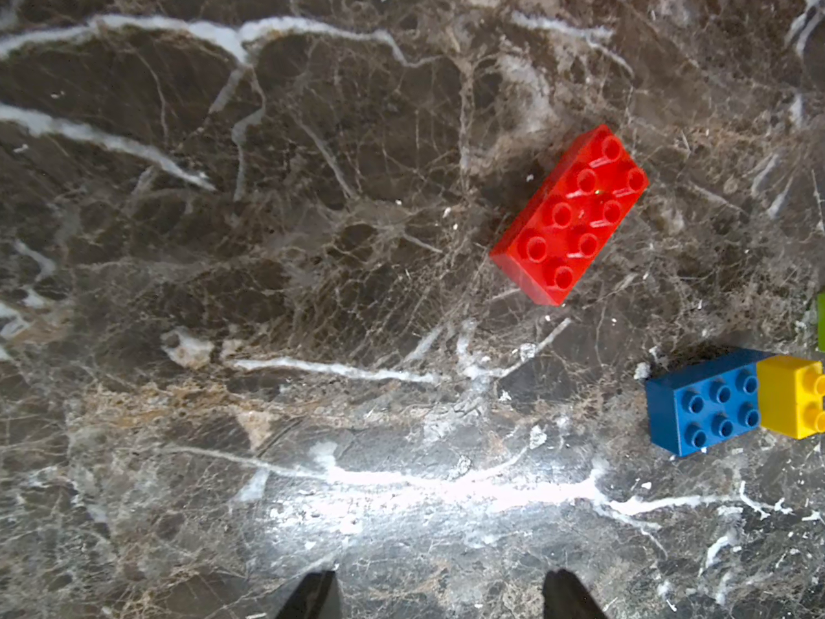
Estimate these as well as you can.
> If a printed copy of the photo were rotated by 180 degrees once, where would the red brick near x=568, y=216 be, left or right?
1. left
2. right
1
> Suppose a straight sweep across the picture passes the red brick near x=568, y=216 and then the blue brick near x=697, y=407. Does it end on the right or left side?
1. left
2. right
2
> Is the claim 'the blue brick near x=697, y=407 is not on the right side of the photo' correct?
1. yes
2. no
2
